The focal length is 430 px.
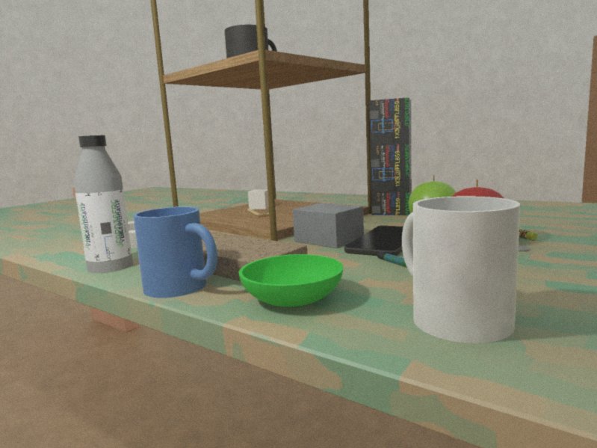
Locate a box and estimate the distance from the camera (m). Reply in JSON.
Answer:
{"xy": [328, 224], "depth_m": 0.593}

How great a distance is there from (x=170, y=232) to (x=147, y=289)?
6.7 cm

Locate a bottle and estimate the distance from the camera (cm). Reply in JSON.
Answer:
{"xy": [101, 209], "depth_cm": 52.2}

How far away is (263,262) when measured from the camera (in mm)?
445

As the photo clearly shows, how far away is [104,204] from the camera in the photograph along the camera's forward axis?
1.714ft

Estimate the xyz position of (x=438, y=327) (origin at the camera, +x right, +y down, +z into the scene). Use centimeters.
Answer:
(10.3, 7.6, 31.9)

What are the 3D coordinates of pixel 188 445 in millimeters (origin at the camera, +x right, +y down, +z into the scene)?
(-287, 578, 1134)

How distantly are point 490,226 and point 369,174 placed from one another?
0.538m

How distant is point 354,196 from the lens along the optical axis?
43.07 inches

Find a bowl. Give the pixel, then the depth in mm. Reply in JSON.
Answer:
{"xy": [291, 274], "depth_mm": 450}

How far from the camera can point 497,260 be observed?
11.75 inches

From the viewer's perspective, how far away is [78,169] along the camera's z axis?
520 millimetres

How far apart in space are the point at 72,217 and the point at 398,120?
0.757m

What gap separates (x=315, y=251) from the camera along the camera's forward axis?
1.908 feet

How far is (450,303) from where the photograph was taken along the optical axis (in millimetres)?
309

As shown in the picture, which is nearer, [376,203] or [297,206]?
[376,203]

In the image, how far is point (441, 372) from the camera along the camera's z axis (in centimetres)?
27.4

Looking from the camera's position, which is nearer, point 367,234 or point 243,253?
point 243,253

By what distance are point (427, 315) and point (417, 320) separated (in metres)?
0.016

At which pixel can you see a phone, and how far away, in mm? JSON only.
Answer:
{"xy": [378, 241], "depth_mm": 582}

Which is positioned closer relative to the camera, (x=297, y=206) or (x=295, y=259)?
(x=295, y=259)
